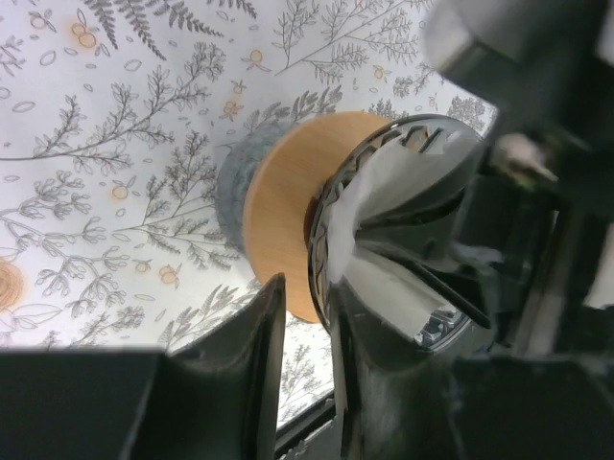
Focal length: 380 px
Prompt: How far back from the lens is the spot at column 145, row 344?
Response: Estimated at 27.9 cm.

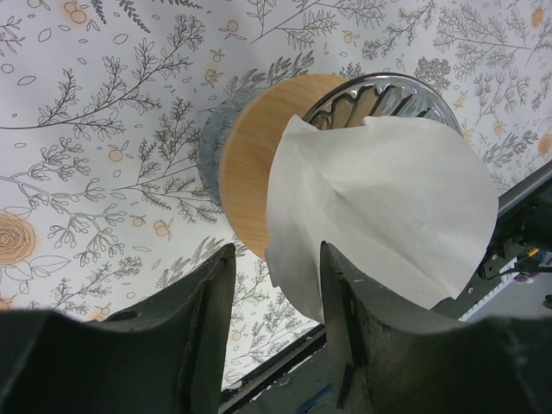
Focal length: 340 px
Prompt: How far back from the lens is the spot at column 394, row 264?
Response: Estimated at 15.5 cm.

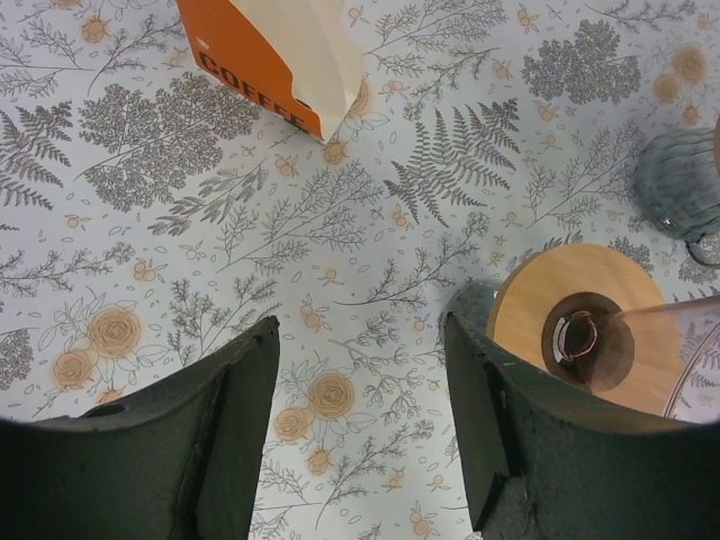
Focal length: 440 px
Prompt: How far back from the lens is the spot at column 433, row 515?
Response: Estimated at 38.0 cm.

